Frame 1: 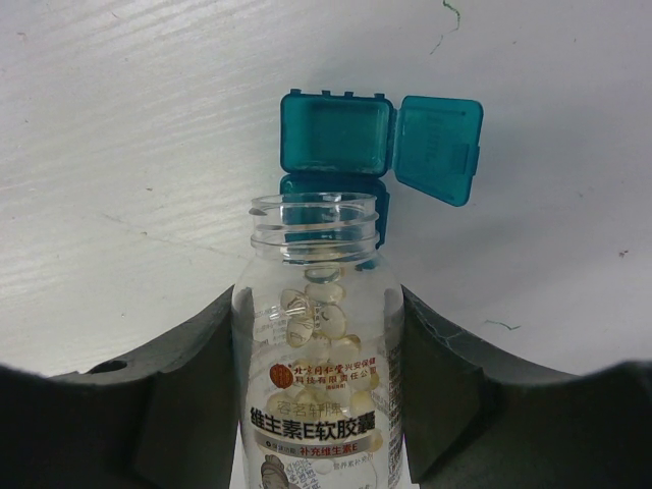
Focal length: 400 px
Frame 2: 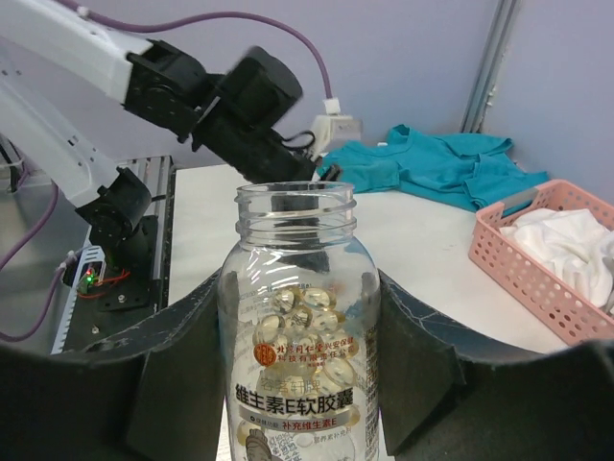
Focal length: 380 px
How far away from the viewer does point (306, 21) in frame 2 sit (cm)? 70.3
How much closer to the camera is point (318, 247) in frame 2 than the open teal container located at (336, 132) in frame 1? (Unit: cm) 3.5
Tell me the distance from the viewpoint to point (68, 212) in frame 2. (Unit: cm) 68.2
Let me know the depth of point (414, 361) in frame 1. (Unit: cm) 10.5
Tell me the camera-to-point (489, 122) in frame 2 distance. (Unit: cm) 89.0
